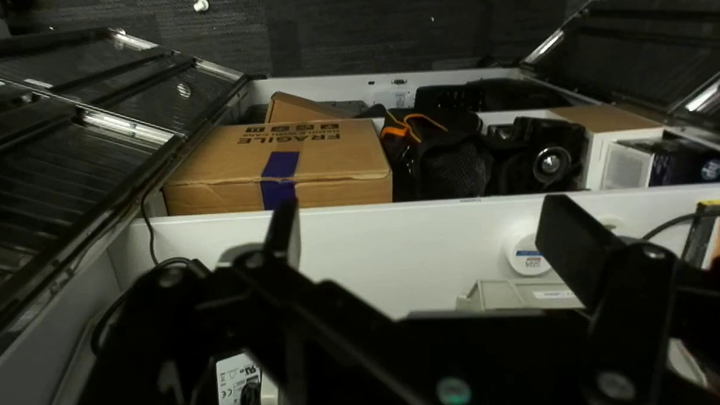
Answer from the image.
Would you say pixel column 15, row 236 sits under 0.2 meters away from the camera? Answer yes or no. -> no
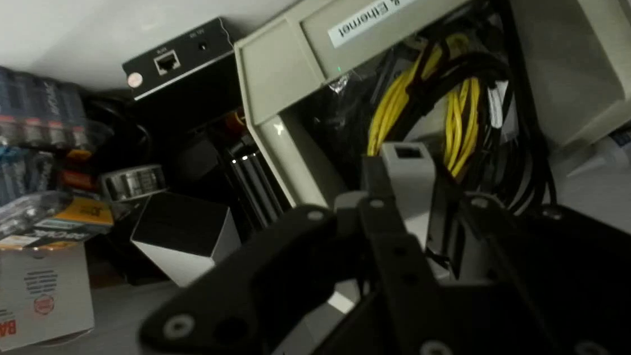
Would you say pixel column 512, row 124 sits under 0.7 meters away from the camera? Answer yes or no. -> yes
